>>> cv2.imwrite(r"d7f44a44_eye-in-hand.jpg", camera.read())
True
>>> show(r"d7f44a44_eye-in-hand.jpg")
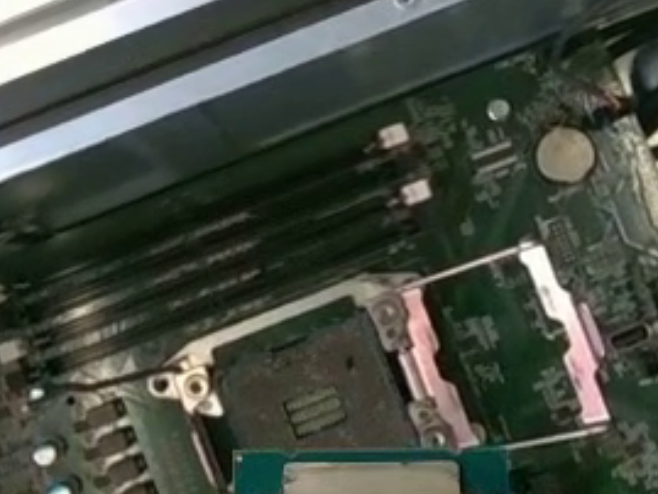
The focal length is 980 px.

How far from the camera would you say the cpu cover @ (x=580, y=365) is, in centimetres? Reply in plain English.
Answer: The cpu cover @ (x=580, y=365) sits 29.7cm from the camera.
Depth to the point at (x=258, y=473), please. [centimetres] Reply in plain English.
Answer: From the lens, the point at (x=258, y=473) is about 16.0cm away.
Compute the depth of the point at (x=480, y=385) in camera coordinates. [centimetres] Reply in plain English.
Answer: Along the camera's viewing axis, the point at (x=480, y=385) is 34.1cm out.
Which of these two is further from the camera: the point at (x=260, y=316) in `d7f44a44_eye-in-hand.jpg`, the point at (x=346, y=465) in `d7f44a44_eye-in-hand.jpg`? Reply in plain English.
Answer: Of the point at (x=260, y=316) in `d7f44a44_eye-in-hand.jpg` and the point at (x=346, y=465) in `d7f44a44_eye-in-hand.jpg`, the camera is farther from the point at (x=260, y=316) in `d7f44a44_eye-in-hand.jpg`.
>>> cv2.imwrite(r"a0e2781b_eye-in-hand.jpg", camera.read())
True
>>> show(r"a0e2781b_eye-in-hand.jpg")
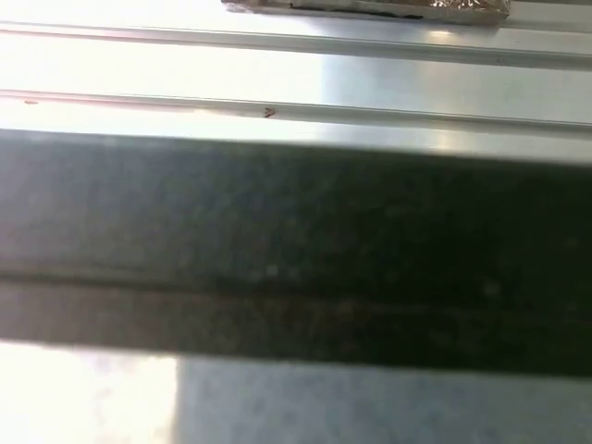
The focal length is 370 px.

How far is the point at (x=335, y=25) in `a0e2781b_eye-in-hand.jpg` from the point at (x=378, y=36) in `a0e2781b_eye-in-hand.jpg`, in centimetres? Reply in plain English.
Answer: Going straight from the point at (x=335, y=25) in `a0e2781b_eye-in-hand.jpg` to the point at (x=378, y=36) in `a0e2781b_eye-in-hand.jpg` covers 2.5cm.
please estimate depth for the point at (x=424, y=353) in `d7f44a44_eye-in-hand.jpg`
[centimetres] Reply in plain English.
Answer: The camera sees the point at (x=424, y=353) in `d7f44a44_eye-in-hand.jpg` at a depth of 33.0cm.
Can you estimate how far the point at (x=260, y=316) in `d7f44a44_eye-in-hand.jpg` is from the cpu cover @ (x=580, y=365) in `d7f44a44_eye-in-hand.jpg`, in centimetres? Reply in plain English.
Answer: The real-world distance between the cpu cover @ (x=580, y=365) in `d7f44a44_eye-in-hand.jpg` and the point at (x=260, y=316) in `d7f44a44_eye-in-hand.jpg` is approximately 11.0cm.
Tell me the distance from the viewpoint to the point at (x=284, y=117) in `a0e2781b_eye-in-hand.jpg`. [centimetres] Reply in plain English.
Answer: Seen from the camera, the point at (x=284, y=117) in `a0e2781b_eye-in-hand.jpg` lies at a depth of 20.5cm.
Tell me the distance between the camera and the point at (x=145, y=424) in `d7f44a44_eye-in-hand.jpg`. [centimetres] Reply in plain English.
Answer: The point at (x=145, y=424) in `d7f44a44_eye-in-hand.jpg` is at a depth of 34.0cm.
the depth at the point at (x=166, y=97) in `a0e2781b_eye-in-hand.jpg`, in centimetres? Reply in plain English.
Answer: Looking through the camera, the point at (x=166, y=97) in `a0e2781b_eye-in-hand.jpg` is about 20.0cm away.
